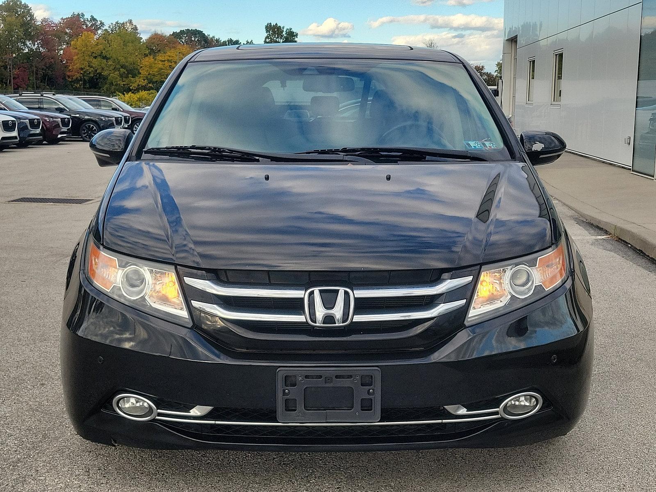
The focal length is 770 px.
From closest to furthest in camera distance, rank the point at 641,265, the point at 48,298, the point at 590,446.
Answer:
1. the point at 590,446
2. the point at 48,298
3. the point at 641,265

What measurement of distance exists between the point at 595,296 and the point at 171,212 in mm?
3783

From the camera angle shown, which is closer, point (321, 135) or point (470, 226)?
point (470, 226)

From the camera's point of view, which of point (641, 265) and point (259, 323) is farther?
point (641, 265)

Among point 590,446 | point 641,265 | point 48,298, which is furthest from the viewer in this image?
point 641,265

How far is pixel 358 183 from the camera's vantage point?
2.97 metres

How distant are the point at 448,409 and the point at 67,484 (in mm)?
1378

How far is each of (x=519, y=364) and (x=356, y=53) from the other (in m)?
2.12

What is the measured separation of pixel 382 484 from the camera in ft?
8.96

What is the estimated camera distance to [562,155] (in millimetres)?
18797

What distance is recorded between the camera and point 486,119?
364 cm

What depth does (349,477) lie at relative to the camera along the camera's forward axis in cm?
278

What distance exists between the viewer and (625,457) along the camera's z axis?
116 inches

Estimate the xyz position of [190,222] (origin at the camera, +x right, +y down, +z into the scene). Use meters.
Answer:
(-0.48, -0.08, 2.65)

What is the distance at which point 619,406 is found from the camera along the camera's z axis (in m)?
3.47

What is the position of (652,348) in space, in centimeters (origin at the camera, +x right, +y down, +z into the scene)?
(184, 58, 434)

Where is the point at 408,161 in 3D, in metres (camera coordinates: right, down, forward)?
(0.35, -0.36, 3.28)

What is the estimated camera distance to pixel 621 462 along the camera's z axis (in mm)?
2916

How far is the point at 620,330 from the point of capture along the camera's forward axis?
4684 millimetres

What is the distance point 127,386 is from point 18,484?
67cm

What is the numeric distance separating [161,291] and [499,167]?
5.05 feet

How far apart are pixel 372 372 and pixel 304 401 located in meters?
0.23
